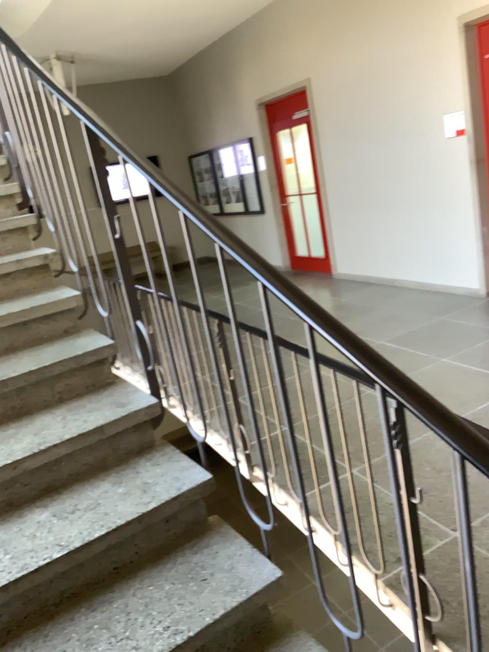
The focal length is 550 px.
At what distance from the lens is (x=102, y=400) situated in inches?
75.9

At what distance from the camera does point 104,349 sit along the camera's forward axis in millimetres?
2041

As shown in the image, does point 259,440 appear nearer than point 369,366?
No

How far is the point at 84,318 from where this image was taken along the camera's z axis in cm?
227

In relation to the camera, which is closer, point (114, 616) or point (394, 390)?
point (394, 390)

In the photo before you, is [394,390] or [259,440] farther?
[259,440]

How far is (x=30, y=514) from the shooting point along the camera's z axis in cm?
155

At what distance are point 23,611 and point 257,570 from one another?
60cm

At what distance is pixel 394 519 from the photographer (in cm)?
185

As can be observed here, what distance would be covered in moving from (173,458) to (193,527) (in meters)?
0.23

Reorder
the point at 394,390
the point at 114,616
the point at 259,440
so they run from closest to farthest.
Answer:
the point at 394,390, the point at 114,616, the point at 259,440

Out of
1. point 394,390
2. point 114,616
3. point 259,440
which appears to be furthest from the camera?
point 259,440

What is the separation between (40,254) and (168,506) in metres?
1.45

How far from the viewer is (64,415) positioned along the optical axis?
1842mm

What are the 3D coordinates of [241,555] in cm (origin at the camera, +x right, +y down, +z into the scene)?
(0, 63, 146)

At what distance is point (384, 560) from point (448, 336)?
2702mm

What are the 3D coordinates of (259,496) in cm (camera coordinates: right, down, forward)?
(9, 99, 305)

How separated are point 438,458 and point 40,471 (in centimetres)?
184

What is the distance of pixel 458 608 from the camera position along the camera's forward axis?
5.61 feet

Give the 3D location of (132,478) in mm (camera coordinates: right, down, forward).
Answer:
(-335, 483, 1651)

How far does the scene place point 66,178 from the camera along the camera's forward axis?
2.01 m

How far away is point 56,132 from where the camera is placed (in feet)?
6.47

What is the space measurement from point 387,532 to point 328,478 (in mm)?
299
